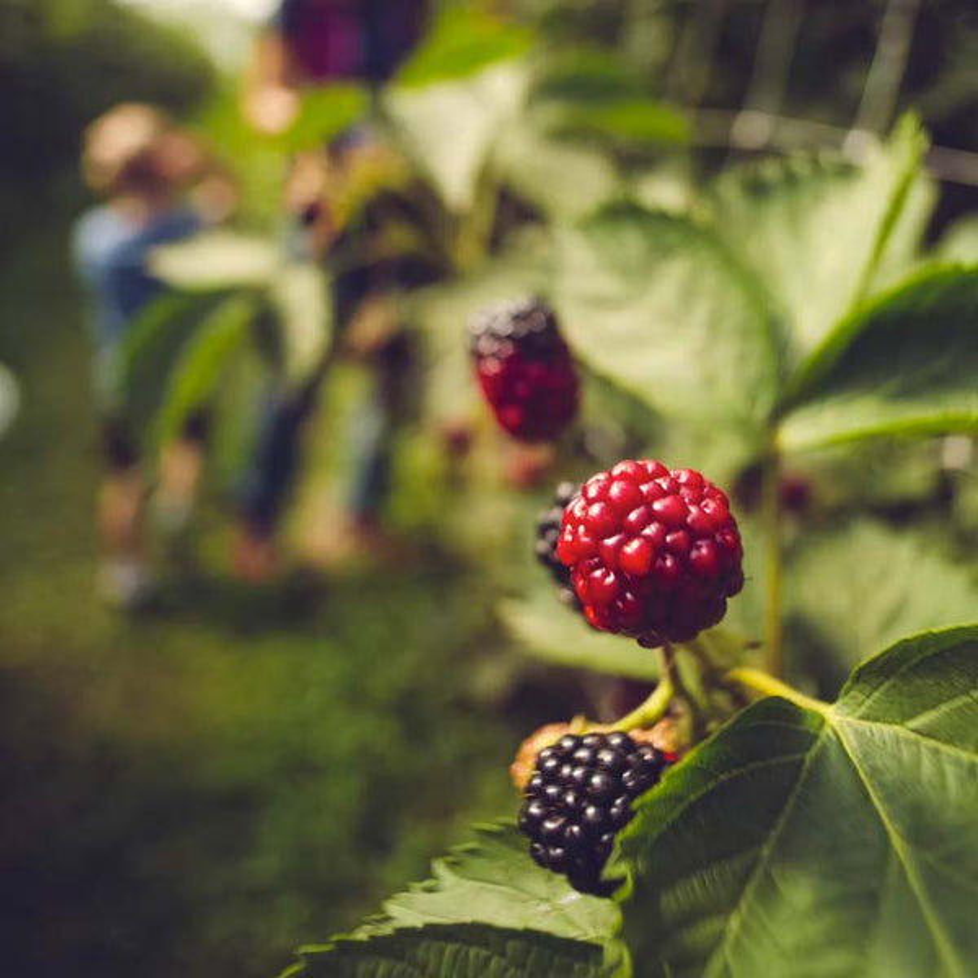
<question>What depth would a depth sensor at the camera report for the red unripe blackberry at (x=651, y=551) (millimeters)? Just the number.</question>
<answer>173</answer>
<question>What depth would a depth sensor at the camera report for the sunlit leaf at (x=672, y=320) (millimeters)? Just the number.</question>
<answer>222</answer>
<question>What depth would a depth sensor at the camera report for the ripe black blackberry at (x=585, y=802) (millimeters)? Just the number.</question>
<answer>174</answer>
<question>What depth would a depth sensor at the camera report for the berry stalk at (x=773, y=564) (millimeters)? Just the number.</question>
<answer>215</answer>
